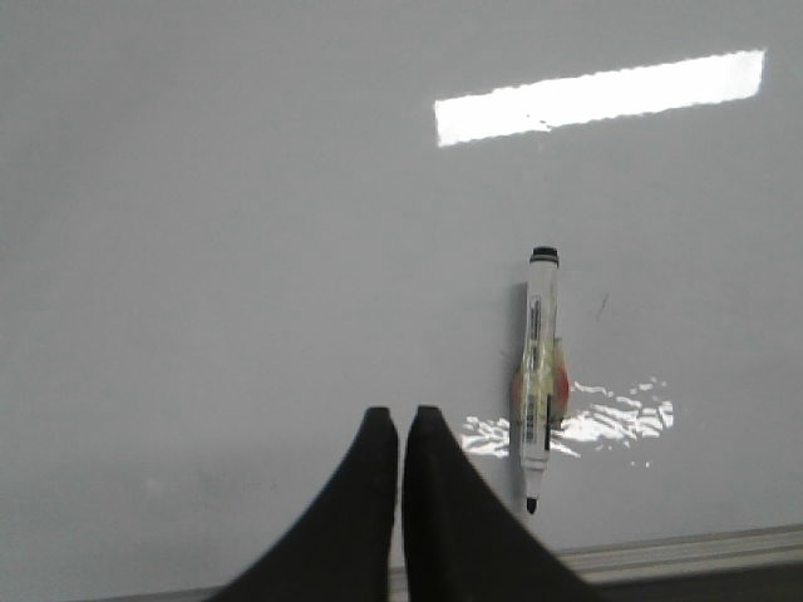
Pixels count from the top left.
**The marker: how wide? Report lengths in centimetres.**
1.6 cm

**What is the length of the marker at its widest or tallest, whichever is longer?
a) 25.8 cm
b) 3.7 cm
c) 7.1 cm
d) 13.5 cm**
d)

